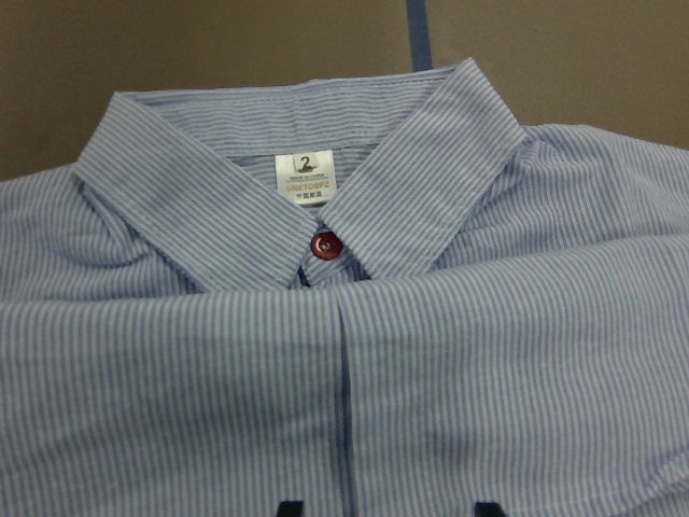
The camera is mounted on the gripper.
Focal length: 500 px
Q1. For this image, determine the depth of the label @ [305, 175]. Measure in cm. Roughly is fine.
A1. Approximately 22 cm.

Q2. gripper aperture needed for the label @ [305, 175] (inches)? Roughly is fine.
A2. Something like 1 in.

